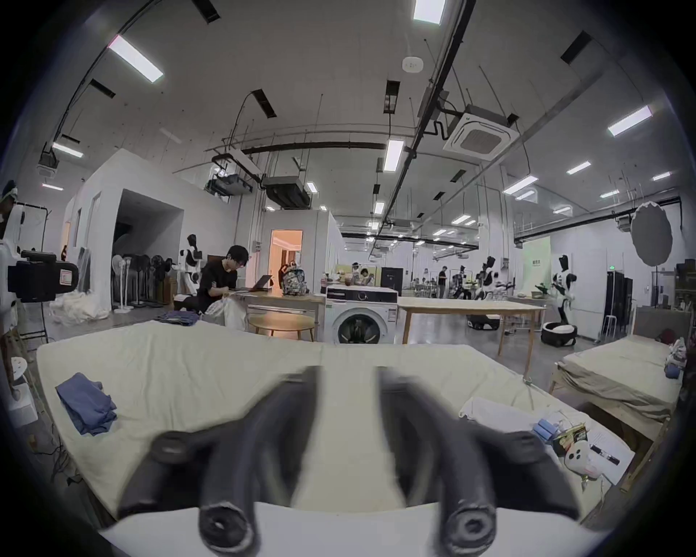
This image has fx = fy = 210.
The camera sees point [409, 111] at a depth of 4.1 meters.
From where the picture was taken, point [508, 190] is about 4.0 meters away.
Between point [218, 227] and point [343, 294], the one that lies farther from the camera is point [218, 227].
